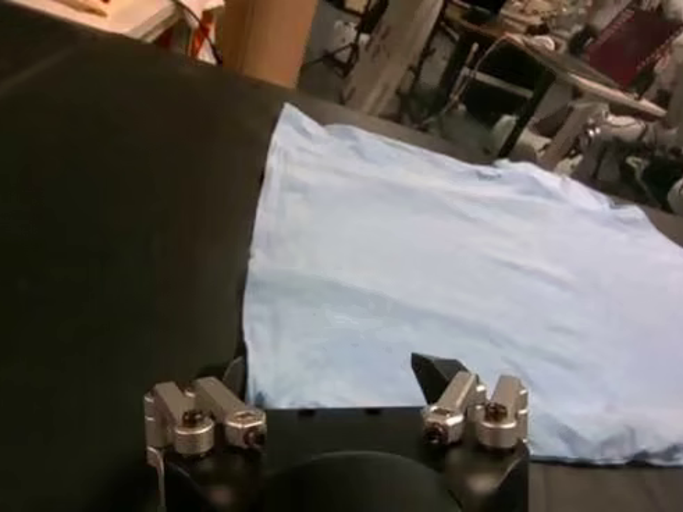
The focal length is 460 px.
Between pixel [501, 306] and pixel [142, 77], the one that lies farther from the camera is pixel [142, 77].
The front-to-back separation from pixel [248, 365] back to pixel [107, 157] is 10.6 centimeters.
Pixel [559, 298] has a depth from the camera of 43.9 centimeters.
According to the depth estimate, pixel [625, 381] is 37.5 centimeters from the camera.
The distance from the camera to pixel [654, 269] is 56.3 centimeters.
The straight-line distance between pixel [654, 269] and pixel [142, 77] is 63.9 centimeters.
